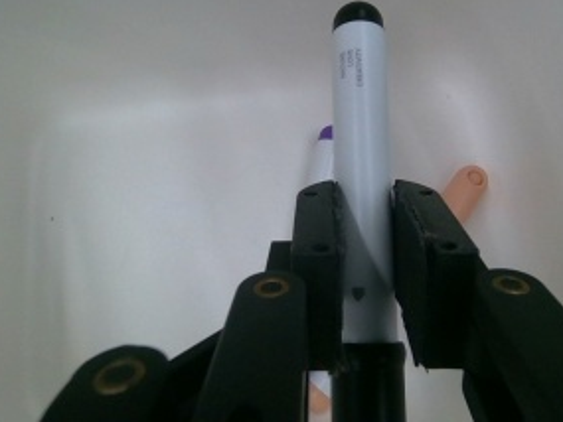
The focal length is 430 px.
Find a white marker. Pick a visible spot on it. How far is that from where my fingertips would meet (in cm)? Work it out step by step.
Where the fingertips would meet: pixel (361, 210), depth ~ 11.2 cm
White marker: pixel (360, 119), depth ~ 10.9 cm
Forward = object depth - fingertip depth = 10.9 - 11.2 = -0.3 cm
Right of the fingertips ~ 0.0 cm
Down from the fingertips ~ -2.3 cm
Distance = sqrt(forward**2 + right**2 + down**2) = sqrt((-0.3)**2 + 0.0**2 + (-2.3)**2) = 2.3 cm
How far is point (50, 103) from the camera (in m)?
0.194
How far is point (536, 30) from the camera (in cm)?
16.3
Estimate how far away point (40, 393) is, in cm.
18.5
